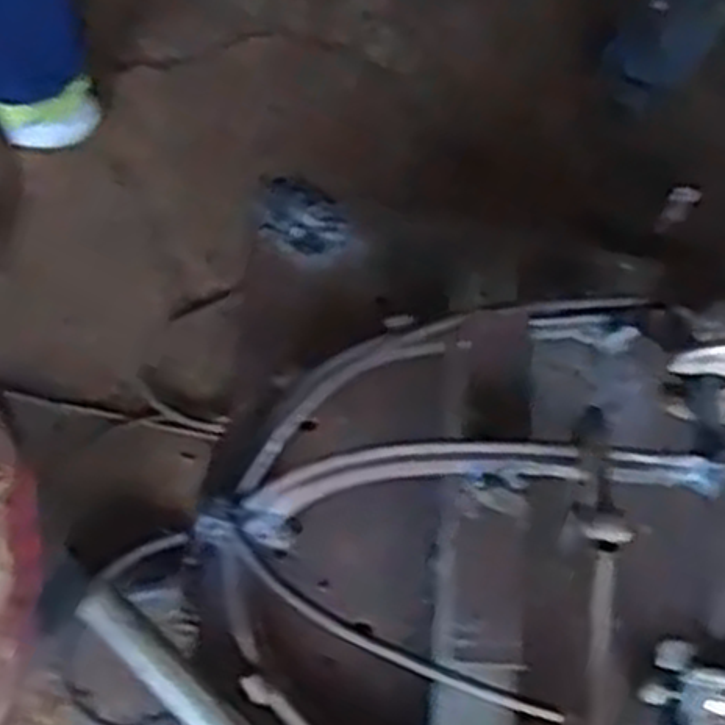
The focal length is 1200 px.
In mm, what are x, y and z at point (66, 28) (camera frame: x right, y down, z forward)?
(-360, -411, 1535)

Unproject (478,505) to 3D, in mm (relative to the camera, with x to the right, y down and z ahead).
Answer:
(44, 54, 451)

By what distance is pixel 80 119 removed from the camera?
1.566 metres

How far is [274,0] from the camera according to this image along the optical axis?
1770 millimetres

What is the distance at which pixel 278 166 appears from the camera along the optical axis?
1.661 metres

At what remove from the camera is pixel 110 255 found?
5.135 feet

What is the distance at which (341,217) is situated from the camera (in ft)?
1.986

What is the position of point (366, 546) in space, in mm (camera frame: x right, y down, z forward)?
(3, 80, 527)

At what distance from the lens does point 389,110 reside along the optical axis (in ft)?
5.588

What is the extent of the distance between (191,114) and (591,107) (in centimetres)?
55.5

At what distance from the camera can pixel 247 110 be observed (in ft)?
5.521

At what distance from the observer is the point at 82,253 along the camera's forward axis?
5.120ft

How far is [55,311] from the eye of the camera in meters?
1.512
